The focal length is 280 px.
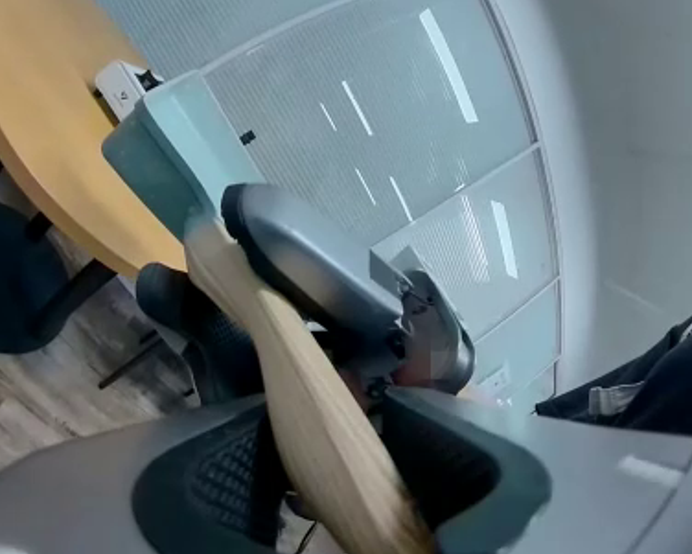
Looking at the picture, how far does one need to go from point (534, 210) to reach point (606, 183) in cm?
86.9

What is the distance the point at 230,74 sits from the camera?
0.936 meters

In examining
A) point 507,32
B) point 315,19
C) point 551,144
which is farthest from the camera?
point 551,144

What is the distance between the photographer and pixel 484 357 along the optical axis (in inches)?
79.70

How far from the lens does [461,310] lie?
1.724 m

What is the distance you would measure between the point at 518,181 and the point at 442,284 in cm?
78.2

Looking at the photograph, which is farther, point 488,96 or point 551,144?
point 551,144

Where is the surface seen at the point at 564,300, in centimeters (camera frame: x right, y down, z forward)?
(186.4, 22.9, 201.1)

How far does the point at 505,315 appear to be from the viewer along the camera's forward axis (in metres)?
1.872

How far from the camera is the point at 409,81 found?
3.597 feet

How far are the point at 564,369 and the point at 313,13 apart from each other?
369.4 cm

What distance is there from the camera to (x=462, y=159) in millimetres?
1307

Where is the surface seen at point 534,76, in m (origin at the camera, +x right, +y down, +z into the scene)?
(1.107, -1.169, 1.198)

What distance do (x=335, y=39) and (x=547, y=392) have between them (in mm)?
3820

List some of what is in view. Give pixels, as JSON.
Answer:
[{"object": "handle", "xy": [315, 416]}]

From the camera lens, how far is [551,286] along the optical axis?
1887mm

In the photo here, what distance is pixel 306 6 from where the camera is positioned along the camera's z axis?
2.844 feet

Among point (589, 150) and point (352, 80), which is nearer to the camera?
point (352, 80)
